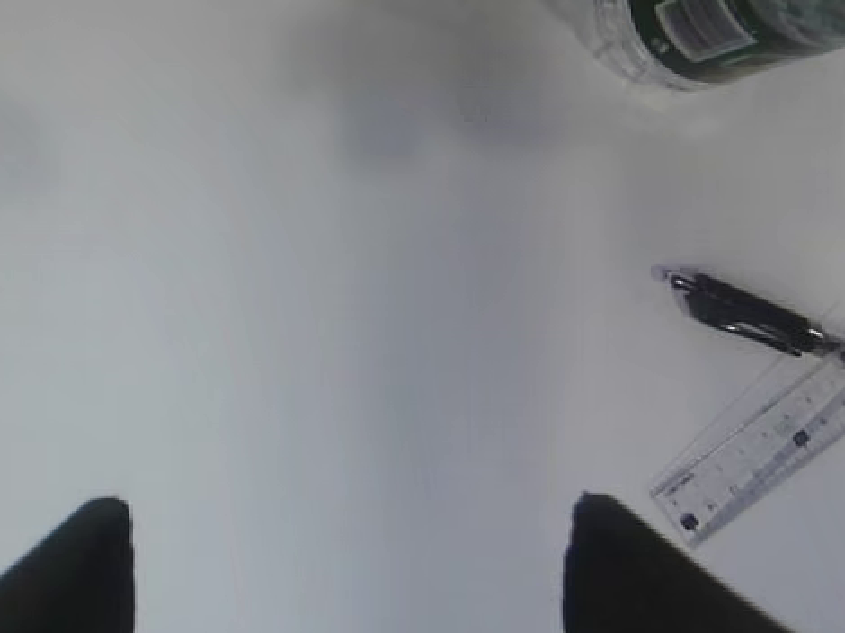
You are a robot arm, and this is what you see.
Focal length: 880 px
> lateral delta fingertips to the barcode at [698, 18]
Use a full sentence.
Measured left/right from the fingertips, the barcode at [698, 18] sits 0.098 meters to the right.
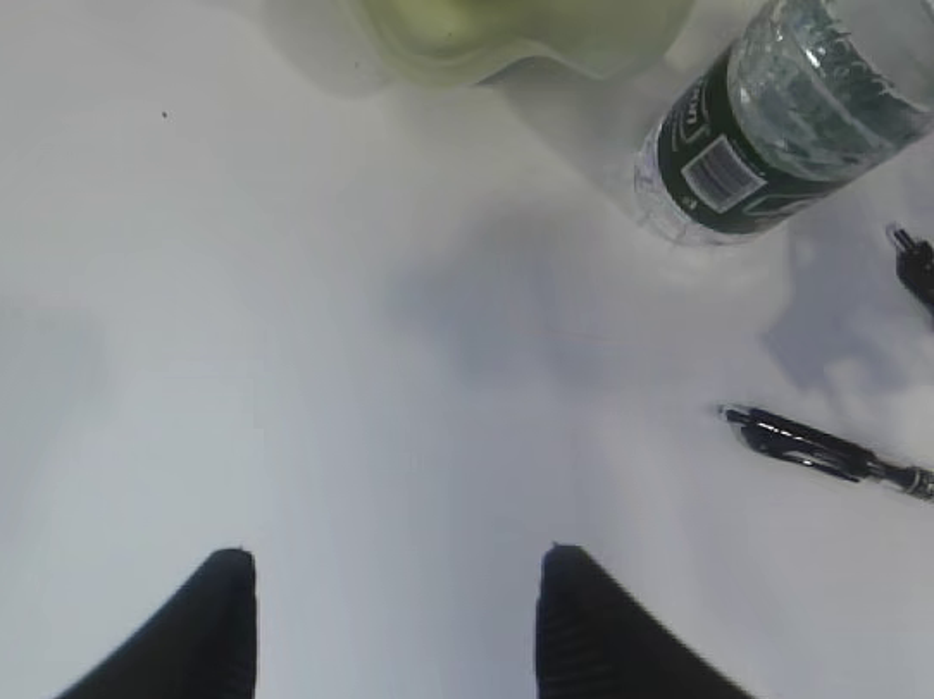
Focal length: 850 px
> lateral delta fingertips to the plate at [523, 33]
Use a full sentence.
Measured left/right from the fingertips, the plate at [523, 33] sits 0.050 meters to the right.
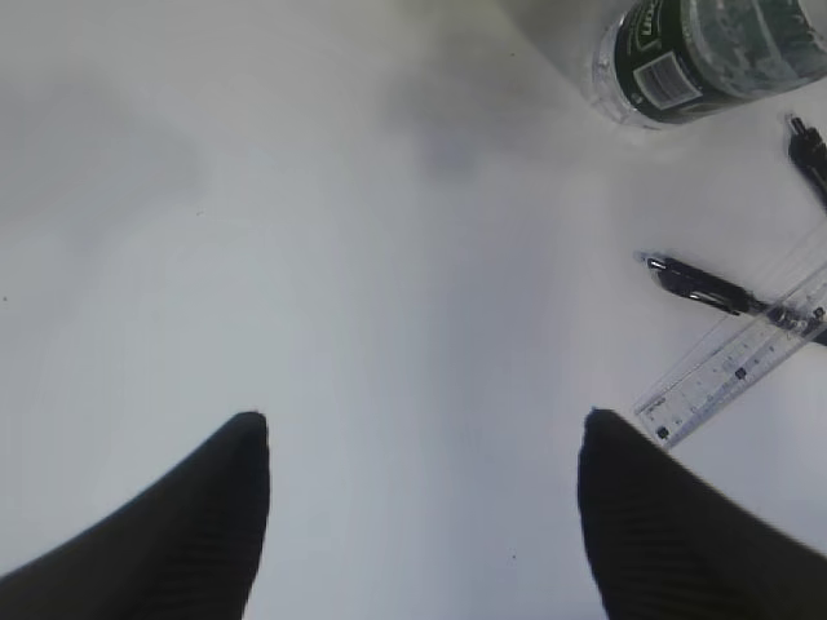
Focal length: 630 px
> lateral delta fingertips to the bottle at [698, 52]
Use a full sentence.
Measured left/right from the fingertips, the bottle at [698, 52] sits 0.100 meters to the right.
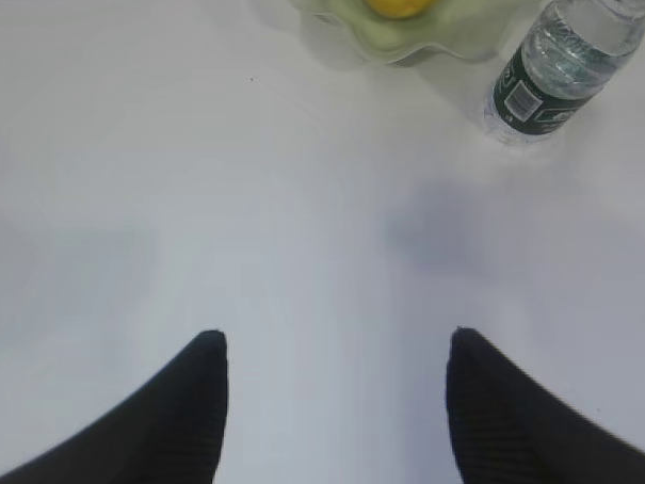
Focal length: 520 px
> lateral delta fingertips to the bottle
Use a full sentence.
Measured left/right from the fingertips, the bottle sits 0.134 meters to the right.
